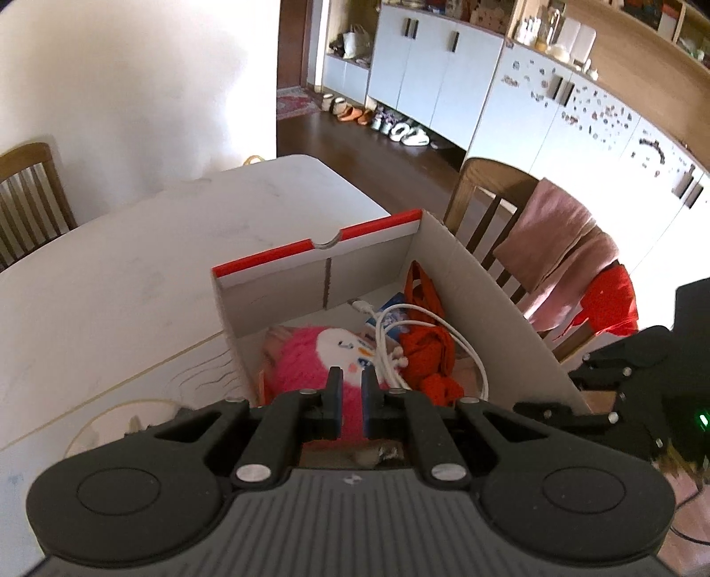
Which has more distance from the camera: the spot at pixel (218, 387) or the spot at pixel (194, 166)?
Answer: Comparing how far the spot at pixel (194, 166) and the spot at pixel (218, 387) are from the camera, the farther is the spot at pixel (194, 166).
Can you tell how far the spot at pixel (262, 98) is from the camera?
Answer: The camera sees the spot at pixel (262, 98) at a depth of 105.7 centimeters.
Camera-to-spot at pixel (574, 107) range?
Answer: The spot at pixel (574, 107) appears at a camera distance of 114.5 centimeters.
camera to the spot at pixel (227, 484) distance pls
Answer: The spot at pixel (227, 484) lies at roughly 5.6 centimeters from the camera.
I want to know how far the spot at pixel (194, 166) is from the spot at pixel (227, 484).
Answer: In the real scene, the spot at pixel (194, 166) and the spot at pixel (227, 484) are separated by 128.1 centimeters, point to point.
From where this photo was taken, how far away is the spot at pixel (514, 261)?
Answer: The distance from the camera to the spot at pixel (514, 261) is 62.7 centimeters.
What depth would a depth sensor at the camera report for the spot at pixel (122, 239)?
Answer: The distance between the lens and the spot at pixel (122, 239) is 38.0 centimeters.
